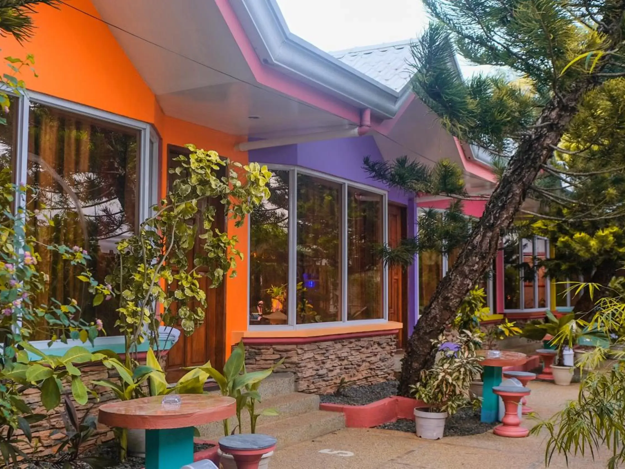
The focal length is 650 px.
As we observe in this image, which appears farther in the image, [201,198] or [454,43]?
[454,43]

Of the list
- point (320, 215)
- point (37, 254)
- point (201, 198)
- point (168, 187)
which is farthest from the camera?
point (320, 215)

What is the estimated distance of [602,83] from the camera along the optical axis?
264 inches

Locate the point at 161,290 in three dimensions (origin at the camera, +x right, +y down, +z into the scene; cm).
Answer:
(-117, 43, 497)

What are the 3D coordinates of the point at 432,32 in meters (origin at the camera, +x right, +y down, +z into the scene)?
(1.18, -2.00, 6.53)

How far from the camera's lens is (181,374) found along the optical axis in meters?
6.69

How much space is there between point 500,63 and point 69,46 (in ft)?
14.4

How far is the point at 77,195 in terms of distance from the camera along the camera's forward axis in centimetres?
508

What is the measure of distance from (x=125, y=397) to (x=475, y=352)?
405 cm

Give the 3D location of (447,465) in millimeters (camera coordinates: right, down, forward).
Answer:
(1103, 1894, 5407)

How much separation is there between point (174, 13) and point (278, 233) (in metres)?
3.10

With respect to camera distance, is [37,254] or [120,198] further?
[120,198]

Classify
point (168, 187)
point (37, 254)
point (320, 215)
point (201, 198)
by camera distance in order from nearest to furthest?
point (37, 254)
point (201, 198)
point (168, 187)
point (320, 215)

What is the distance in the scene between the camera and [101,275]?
5.28 metres

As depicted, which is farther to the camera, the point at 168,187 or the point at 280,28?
the point at 168,187

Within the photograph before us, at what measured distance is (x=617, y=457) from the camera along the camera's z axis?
320 cm

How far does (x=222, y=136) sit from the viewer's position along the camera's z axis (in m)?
7.21

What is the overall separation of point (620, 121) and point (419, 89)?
202cm

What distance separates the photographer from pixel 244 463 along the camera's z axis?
4.09m

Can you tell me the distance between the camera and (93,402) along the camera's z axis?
4.97 m

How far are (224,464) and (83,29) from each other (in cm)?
351

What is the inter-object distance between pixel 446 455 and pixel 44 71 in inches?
180

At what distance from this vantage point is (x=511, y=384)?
7019mm
